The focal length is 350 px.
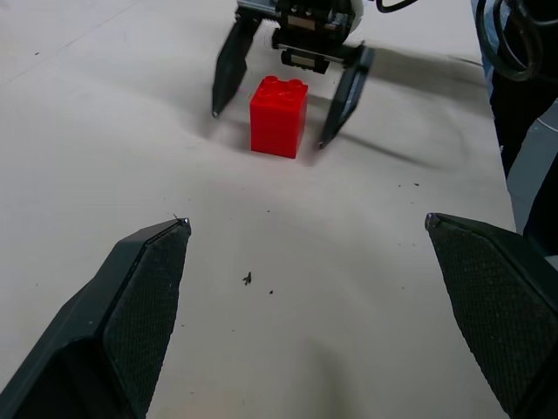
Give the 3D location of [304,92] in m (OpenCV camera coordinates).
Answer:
(0.016, -0.074, 0.214)

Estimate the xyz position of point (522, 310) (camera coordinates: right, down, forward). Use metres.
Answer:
(0.045, 0.018, 0.063)

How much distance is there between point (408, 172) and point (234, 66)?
0.455ft

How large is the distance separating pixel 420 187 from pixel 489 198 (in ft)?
0.142

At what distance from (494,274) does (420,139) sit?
0.203 m

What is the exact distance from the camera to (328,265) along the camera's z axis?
0.579 ft

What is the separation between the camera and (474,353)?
0.079m

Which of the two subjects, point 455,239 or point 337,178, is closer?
point 455,239

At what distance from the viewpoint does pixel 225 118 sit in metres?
0.253

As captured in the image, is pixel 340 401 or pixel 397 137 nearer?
pixel 340 401

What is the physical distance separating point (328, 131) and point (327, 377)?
0.143m

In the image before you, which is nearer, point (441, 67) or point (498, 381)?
point (498, 381)

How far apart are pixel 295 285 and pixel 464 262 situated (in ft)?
0.316

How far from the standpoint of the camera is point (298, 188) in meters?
0.212

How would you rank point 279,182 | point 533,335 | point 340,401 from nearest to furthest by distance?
point 533,335 < point 340,401 < point 279,182

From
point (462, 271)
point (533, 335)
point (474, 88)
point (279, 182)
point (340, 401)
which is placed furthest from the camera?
point (474, 88)

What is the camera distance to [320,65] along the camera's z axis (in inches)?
9.28

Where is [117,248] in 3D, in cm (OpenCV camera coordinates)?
(-3.5, 0.8, 7.4)

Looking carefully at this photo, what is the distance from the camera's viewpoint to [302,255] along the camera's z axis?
18.1 centimetres

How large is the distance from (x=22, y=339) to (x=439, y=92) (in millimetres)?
335

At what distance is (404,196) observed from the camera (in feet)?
0.695

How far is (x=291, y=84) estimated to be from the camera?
0.216m

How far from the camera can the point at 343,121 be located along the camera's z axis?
0.216 meters
